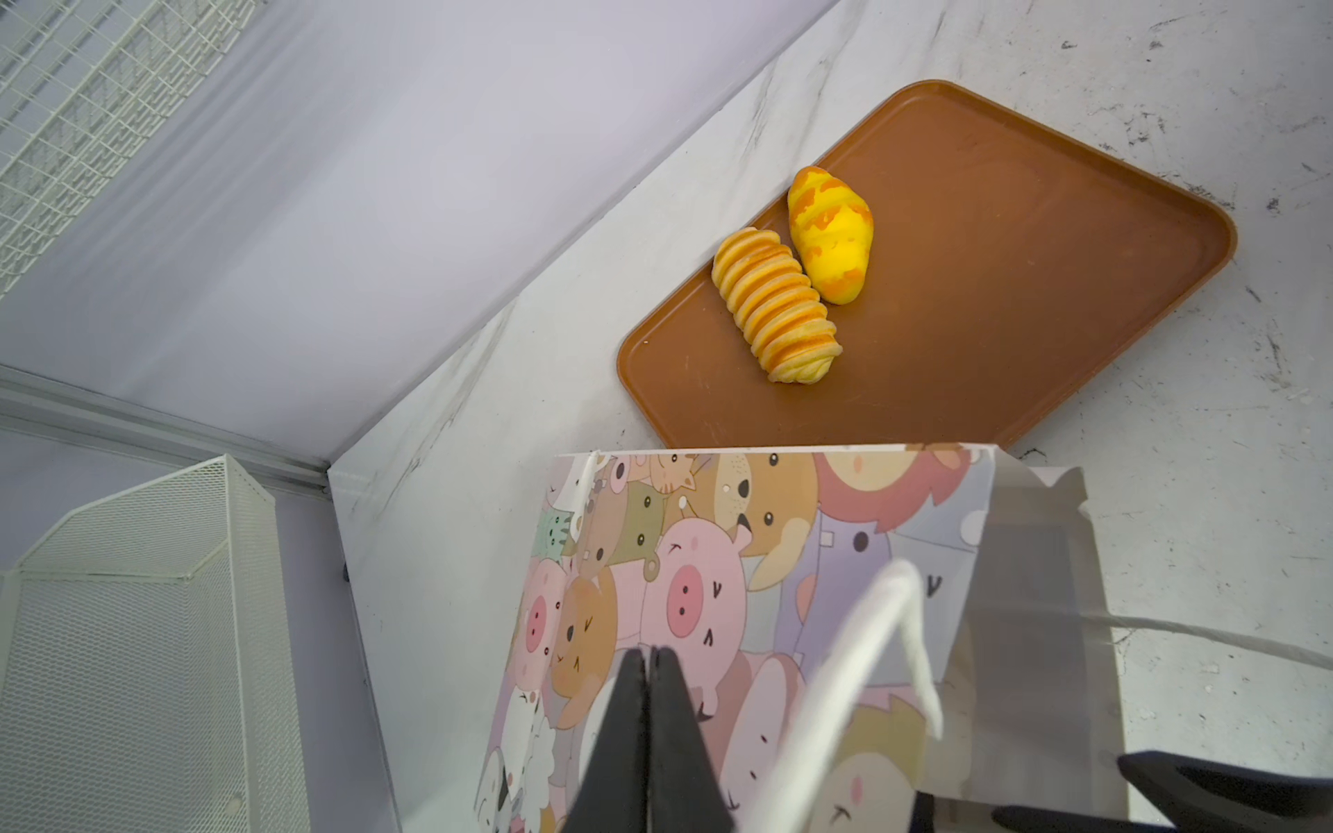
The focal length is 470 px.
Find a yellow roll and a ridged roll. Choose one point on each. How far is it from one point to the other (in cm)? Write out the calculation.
Yellow roll: pixel (830, 238), depth ≈ 37.5 cm
Ridged roll: pixel (780, 309), depth ≈ 36.9 cm
Difference in the image plane ≈ 7.0 cm
Depth difference = 37.5 - 36.9 = 0.6 cm
Straight-line distance = √(difference in the image plane² + depth difference²) = √(7.0² + 0.6²) = 7.0 cm
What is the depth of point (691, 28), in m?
0.48
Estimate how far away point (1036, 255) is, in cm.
34.7
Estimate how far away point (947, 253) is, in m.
0.37
